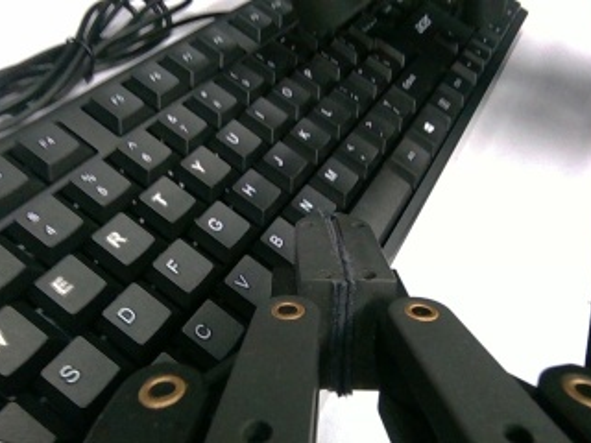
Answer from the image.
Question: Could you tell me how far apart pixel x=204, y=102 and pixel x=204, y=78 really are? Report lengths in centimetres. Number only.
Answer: 2

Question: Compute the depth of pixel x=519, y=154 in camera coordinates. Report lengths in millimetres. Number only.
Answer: 230

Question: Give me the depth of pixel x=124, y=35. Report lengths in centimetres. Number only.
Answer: 18

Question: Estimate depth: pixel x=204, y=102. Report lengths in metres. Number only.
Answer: 0.16

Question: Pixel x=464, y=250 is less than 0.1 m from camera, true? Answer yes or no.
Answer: No.

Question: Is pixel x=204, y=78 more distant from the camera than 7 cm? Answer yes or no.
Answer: Yes.

